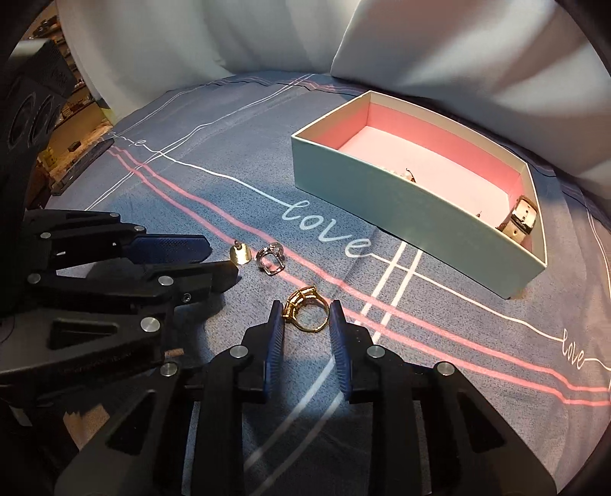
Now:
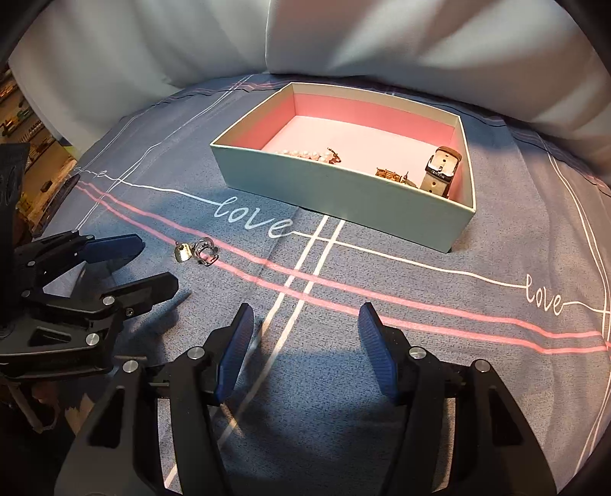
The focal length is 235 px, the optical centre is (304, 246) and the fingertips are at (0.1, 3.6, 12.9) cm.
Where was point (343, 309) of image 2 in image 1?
[419, 346]
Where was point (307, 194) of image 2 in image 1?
[390, 215]
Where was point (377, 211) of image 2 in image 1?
[459, 248]
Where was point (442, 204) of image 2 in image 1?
[521, 254]
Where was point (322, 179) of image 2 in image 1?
[412, 202]
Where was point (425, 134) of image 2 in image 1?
[492, 174]
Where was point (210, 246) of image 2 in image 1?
[277, 253]
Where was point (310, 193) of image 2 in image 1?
[394, 215]
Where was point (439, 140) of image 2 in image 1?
[505, 183]
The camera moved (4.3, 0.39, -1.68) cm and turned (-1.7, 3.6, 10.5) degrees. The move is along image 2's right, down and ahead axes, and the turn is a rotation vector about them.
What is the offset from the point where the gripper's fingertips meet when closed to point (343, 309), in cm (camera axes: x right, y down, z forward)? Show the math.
Same point in image 1: (419, 346)
Lens distortion: too large to triangulate
Depth ~ 13.4 cm
Right of the camera = (x - centre x) * depth / focal length = (343 - 304) * 13.4 / 235 = 2.2 cm
Down from the camera = (y - centre y) * depth / focal length = (309 - 246) * 13.4 / 235 = 3.6 cm
Offset = (right, down, depth) - fingertips = (2.2, 3.6, 13.4) - (0.1, 3.6, 12.9) = (2.1, 0.0, 0.5) cm
If I closed now, would that point be between the fingertips? maybe
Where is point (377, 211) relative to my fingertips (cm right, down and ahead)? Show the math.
Same point in image 1: (459, 248)
Lens distortion: too large to triangulate
Depth ~ 15.1 cm
Right of the camera ~ 4.9 cm
Down from the camera ~ -2.4 cm
Offset = (right, down, depth) - fingertips = (4.9, -2.4, 15.1) - (0.1, 3.6, 12.9) = (4.8, -6.0, 2.2) cm
If I closed now, would that point be between the fingertips? no
